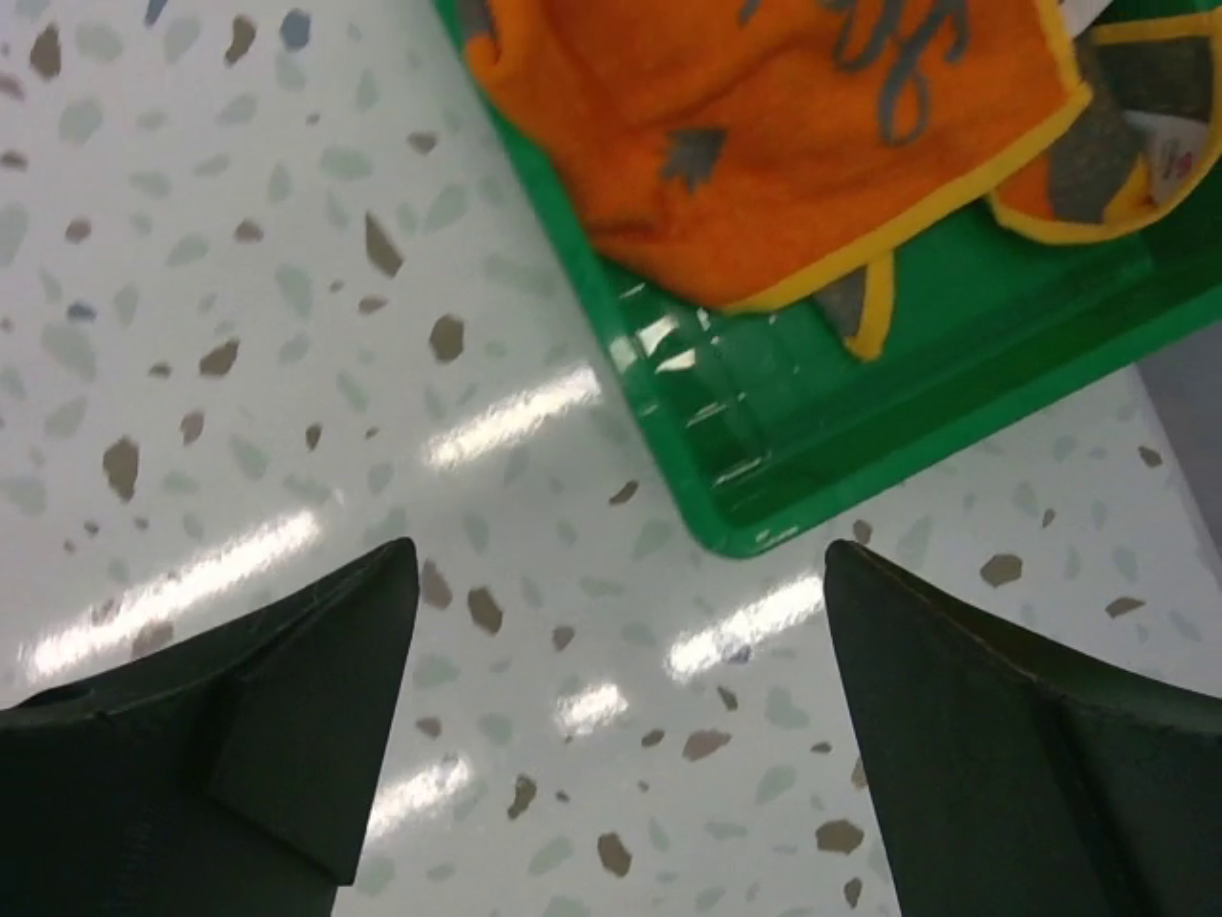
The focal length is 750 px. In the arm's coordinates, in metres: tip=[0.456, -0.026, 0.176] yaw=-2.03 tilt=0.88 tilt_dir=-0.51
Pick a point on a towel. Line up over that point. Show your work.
Towel: at (745, 148)
Going straight down, the gripper lands at: (602, 515)
Gap right in the image ≈ 0.054 m
Gap up in the image ≈ 0.142 m
Image right, in the arm's axes = (cos(yaw), sin(yaw)) = (cos(-2.03), sin(-2.03)) = (-0.443, -0.896)
Image up, in the arm's axes = (-sin(yaw), cos(yaw)) = (0.896, -0.443)
Move = gap right × image right + gap up × image up = 0.054 × (-0.443, -0.896) + 0.142 × (0.896, -0.443) = (0.103, -0.111) m
Target = tip + move = (0.456, -0.026) + (0.103, -0.111) = (0.559, -0.137) m
Distance to move = √(0.103² + (-0.111)²) = 0.151 m
Lined up before the move (within 0.02 m)? 0.151 ≥ 0.02, so no
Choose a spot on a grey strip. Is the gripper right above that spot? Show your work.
Grey strip: at (1159, 77)
Going straight down, the gripper lands at: (602, 515)
Gap right in the image ≈ 0.203 m
Gap up in the image ≈ 0.161 m
Image right, in the arm's axes = (cos(yaw), sin(yaw)) = (cos(-2.03), sin(-2.03)) = (-0.443, -0.896)
Image up, in the arm's axes = (-sin(yaw), cos(yaw)) = (0.896, -0.443)
Move = gap right × image right + gap up × image up = 0.203 × (-0.443, -0.896) + 0.161 × (0.896, -0.443) = (0.054, -0.253) m
Target = tip + move = (0.456, -0.026) + (0.054, -0.253) = (0.510, -0.279) m
Distance to move = √(0.054² + (-0.253)²) = 0.259 m
Lined up (within 0.02 m)? 0.259 ≥ 0.02, so no
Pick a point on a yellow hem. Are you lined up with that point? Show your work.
Yellow hem: at (986, 176)
Going straight down, the gripper lands at: (602, 515)
Gap right in the image ≈ 0.147 m
Gap up in the image ≈ 0.131 m
Image right, in the arm's axes = (cos(yaw), sin(yaw)) = (cos(-2.03), sin(-2.03)) = (-0.443, -0.896)
Image up, in the arm's axes = (-sin(yaw), cos(yaw)) = (0.896, -0.443)
Move = gap right × image right + gap up × image up = 0.147 × (-0.443, -0.896) + 0.131 × (0.896, -0.443) = (0.052, -0.190) m
Target = tip + move = (0.456, -0.026) + (0.052, -0.190) = (0.508, -0.216) m
Distance to move = √(0.052² + (-0.190)²) = 0.197 m
Lined up (within 0.02 m)? 0.197 ≥ 0.02, so no
